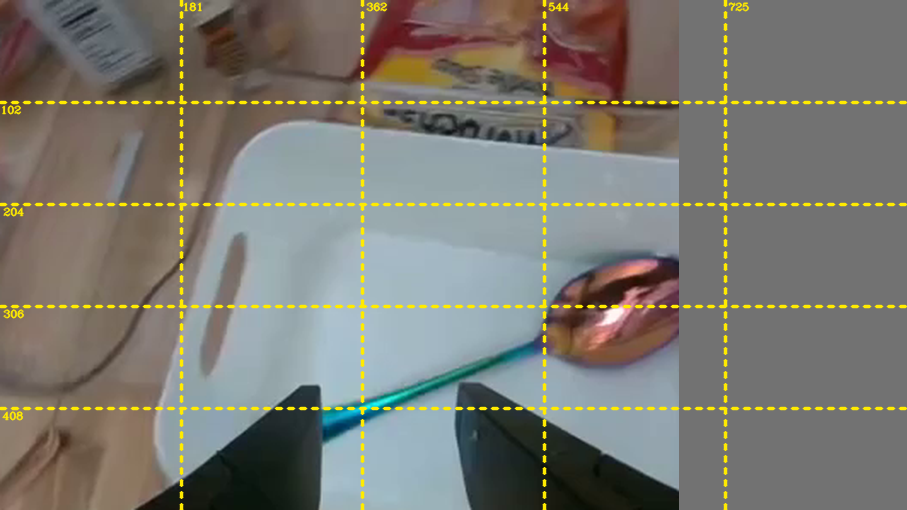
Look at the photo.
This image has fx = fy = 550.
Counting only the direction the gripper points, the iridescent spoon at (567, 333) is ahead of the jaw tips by 4.7 inches.
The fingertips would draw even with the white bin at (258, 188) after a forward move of 5.1 inches.
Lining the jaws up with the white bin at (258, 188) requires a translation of 1.8 inches to the left and 1.0 inches up.
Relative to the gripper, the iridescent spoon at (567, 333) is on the right.
